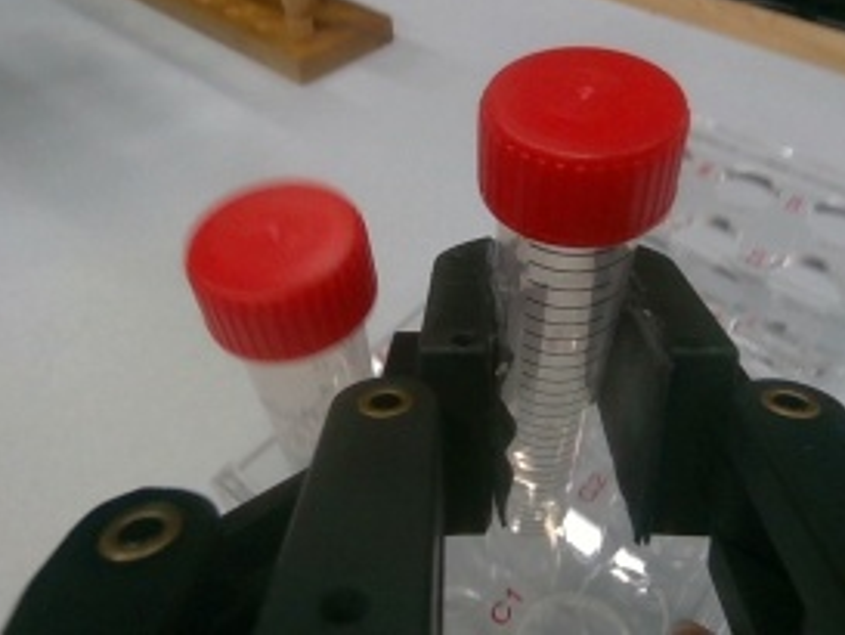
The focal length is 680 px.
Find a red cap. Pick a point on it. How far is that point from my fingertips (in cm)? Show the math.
Where the fingertips would meet: at (535, 301), depth ≈ 11.2 cm
Red cap: at (586, 109), depth ≈ 5.4 cm
Forward = object depth - fingertip depth = 5.4 - 11.2 = -5.8 cm
Right of the fingertips ≈ 0.0 cm
Down from the fingertips ≈ -1.9 cm
Distance = √(forward² + right² + down²) = √((-5.8)² + 0.0² + (-1.9)²) = 6.1 cm
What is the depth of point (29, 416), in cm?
20.7
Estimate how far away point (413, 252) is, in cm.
26.0
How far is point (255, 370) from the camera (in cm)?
8.0
